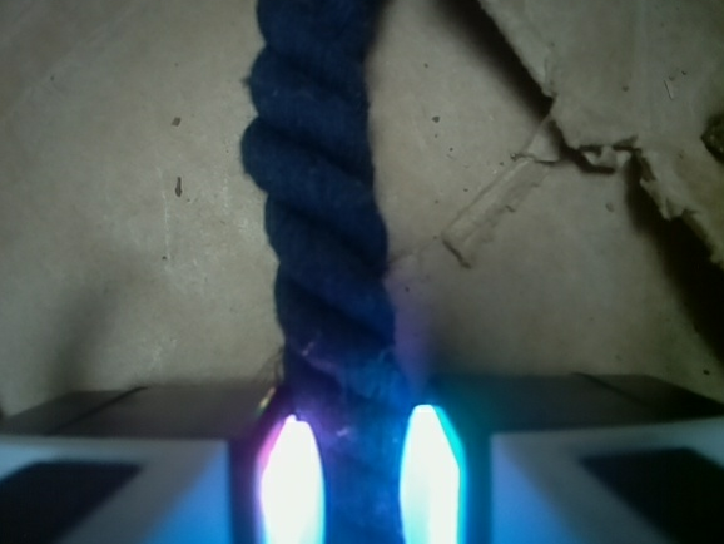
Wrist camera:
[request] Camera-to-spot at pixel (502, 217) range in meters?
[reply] 0.069 m.
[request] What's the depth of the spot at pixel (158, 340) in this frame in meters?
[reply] 0.063 m.
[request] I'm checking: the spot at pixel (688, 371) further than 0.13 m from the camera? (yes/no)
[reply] No.
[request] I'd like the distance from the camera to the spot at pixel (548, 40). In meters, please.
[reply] 0.063 m.
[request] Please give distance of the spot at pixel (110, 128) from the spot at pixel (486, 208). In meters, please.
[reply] 0.062 m.
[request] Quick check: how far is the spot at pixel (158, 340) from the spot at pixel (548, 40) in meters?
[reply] 0.077 m.
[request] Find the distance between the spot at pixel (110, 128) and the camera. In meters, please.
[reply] 0.063 m.
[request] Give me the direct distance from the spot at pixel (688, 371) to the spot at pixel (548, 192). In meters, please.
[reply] 0.041 m.
